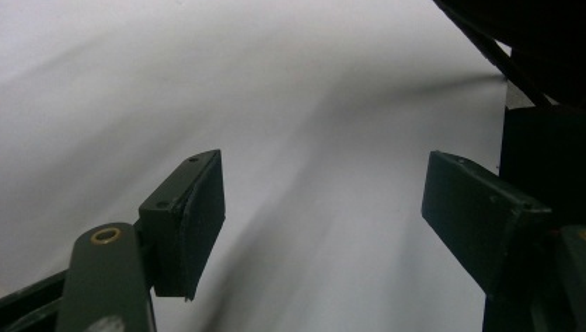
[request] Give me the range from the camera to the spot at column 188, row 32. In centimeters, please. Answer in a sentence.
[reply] The spot at column 188, row 32 lies at roughly 20.8 cm from the camera.
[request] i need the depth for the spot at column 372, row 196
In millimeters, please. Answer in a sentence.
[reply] The spot at column 372, row 196 has a depth from the camera of 163 mm.
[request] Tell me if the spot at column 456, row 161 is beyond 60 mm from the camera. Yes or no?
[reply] yes
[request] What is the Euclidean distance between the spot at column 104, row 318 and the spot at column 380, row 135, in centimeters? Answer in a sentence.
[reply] The vector from the spot at column 104, row 318 to the spot at column 380, row 135 has a length of 17.2 cm.
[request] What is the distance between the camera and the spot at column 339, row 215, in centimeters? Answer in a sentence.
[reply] The distance between the lens and the spot at column 339, row 215 is 15.3 cm.
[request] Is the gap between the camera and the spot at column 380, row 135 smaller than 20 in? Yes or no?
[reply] yes
